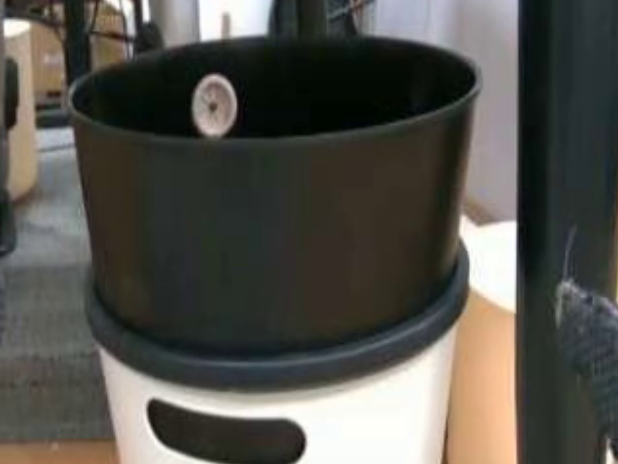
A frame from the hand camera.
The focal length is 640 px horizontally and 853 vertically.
[request] What is the Euclidean distance between point <112, 8> and point <476, 190>?
(A) 266.1 inches
(B) 55.5 inches
(C) 121.5 inches
(D) 582.5 inches
[reply] B
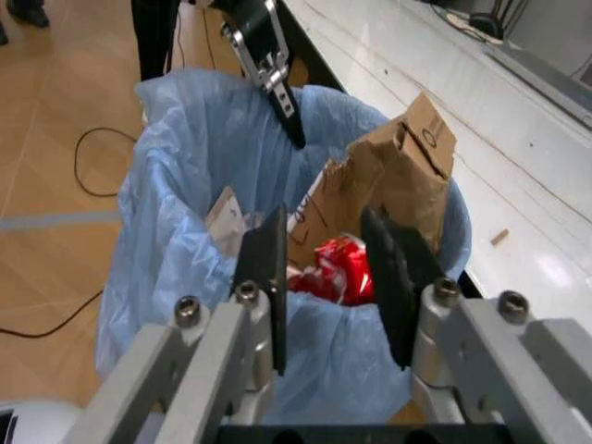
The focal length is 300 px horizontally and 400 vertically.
[request] What is the Euclidean distance between point <129, 112> and point <106, 68>?
(A) 16.3 inches
(B) 47.1 inches
(C) 80.1 inches
(D) 27.7 inches
[reply] A
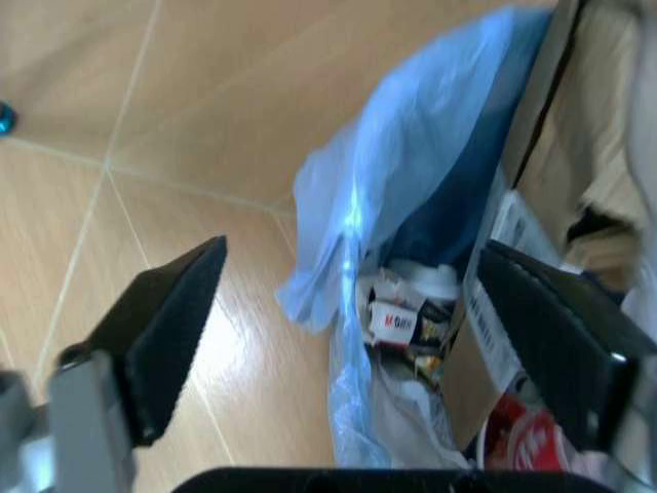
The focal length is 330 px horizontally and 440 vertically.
[request] What is the Euclidean distance between point <257, 131> and point <184, 187>?
(A) 3.7 inches
(B) 5.7 inches
(C) 8.8 inches
[reply] A
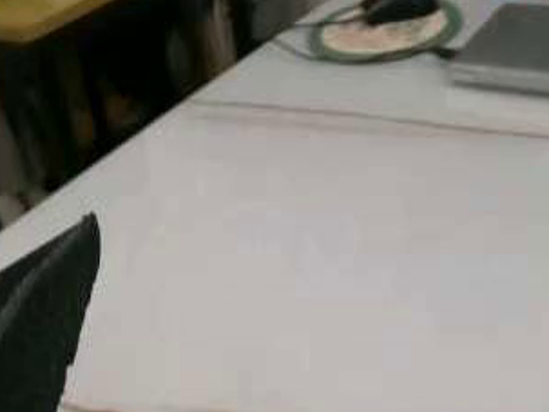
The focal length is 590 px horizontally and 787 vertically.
[request] What is the Euclidean distance between point <200, 269> and point <240, 282>?
(A) 1.6 inches
(B) 0.5 inches
(C) 0.9 inches
(D) 2.8 inches
[reply] A
